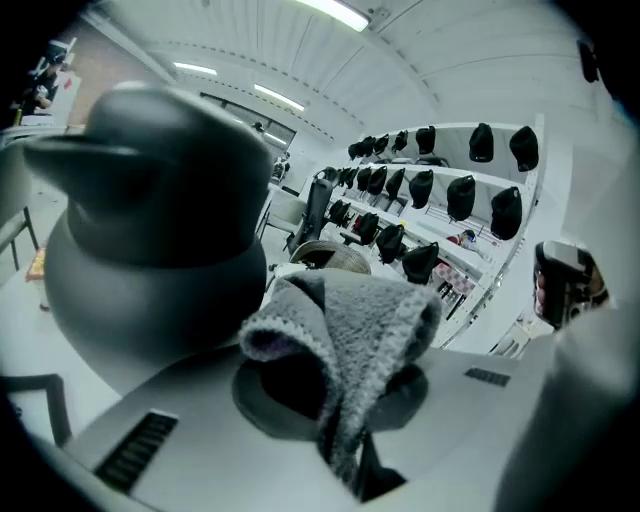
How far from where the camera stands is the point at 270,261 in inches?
69.05

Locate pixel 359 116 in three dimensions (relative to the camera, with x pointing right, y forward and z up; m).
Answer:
(0.768, 2.513, 2.942)

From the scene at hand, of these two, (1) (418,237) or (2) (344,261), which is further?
(2) (344,261)

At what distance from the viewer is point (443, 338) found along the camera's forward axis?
1.741ft

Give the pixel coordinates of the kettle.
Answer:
[149,249]

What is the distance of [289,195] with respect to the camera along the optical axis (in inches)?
80.19

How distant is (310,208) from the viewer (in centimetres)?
142.7

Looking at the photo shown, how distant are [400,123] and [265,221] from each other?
9.228ft

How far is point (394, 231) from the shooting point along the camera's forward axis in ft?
2.894

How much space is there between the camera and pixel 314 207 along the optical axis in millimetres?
1311

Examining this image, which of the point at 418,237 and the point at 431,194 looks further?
the point at 431,194

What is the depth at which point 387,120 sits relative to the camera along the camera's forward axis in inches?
84.05

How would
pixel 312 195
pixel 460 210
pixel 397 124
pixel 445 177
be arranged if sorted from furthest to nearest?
pixel 397 124 → pixel 312 195 → pixel 445 177 → pixel 460 210

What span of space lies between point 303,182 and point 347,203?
11.985ft

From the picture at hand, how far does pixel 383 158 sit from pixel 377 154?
15.23 inches

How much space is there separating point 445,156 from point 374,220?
103.9cm

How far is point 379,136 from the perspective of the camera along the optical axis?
138.7 cm

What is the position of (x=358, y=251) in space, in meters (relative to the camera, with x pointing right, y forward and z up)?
(0.282, 1.197, 0.019)

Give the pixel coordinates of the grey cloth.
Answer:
[349, 315]
